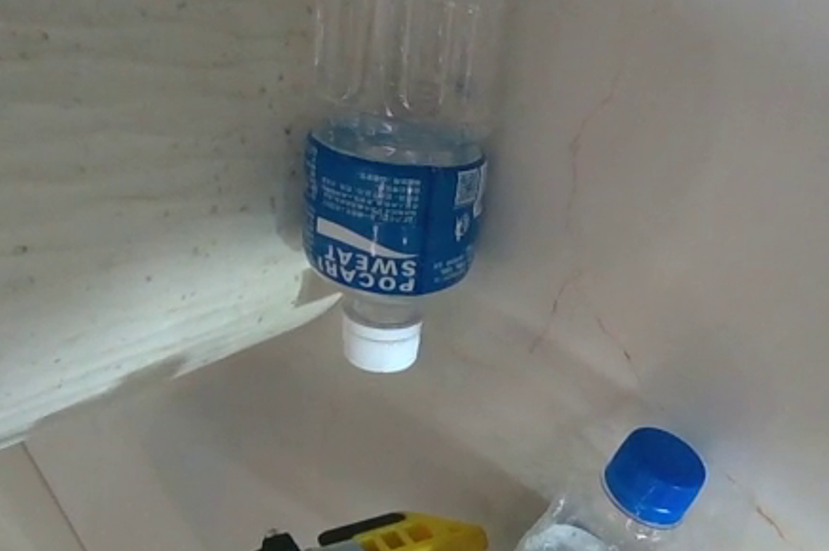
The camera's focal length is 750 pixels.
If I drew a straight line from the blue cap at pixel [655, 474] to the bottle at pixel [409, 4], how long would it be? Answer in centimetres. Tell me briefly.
Roughly 16.0 cm in a straight line.
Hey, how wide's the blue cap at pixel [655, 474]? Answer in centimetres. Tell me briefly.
roughly 2.9 cm
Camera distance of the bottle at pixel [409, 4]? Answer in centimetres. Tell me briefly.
21.5 cm, roughly.
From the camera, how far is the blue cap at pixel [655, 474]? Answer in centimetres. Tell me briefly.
Approximately 24.0 cm.
